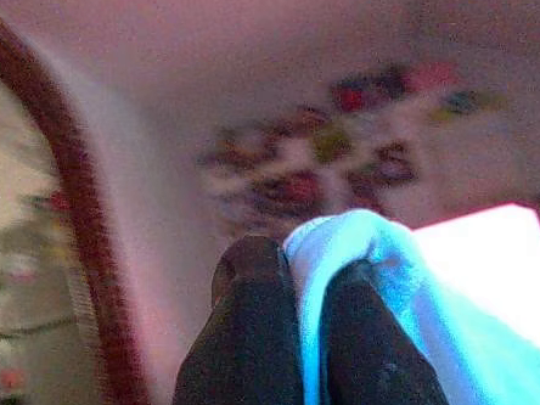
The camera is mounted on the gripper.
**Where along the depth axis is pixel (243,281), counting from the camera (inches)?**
3 inches

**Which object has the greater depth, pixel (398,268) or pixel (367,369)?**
Pixel (398,268)

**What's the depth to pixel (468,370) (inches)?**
3 inches

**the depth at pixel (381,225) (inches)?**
4 inches

